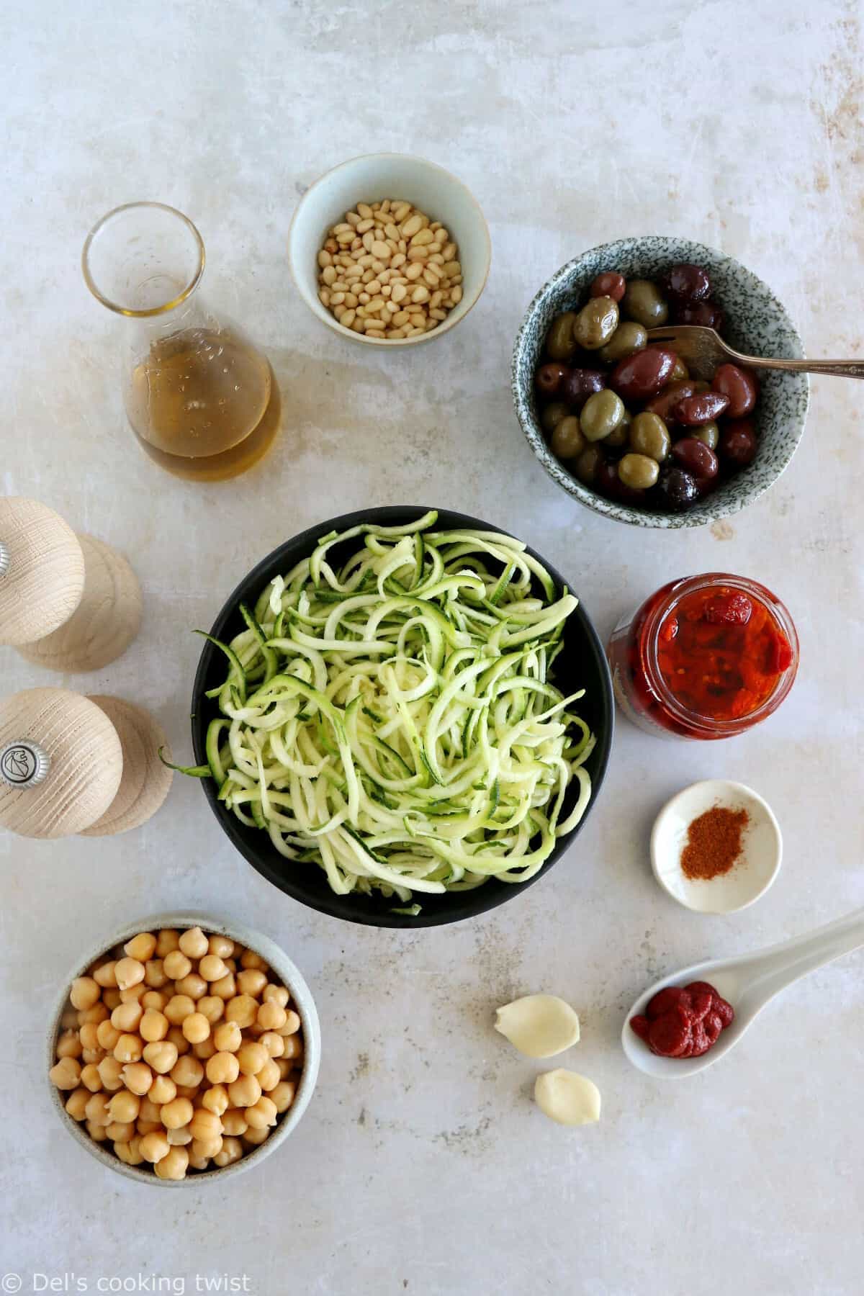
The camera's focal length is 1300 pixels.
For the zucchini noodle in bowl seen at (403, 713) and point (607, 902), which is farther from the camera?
point (607, 902)
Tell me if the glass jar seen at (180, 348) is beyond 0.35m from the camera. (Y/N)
Y
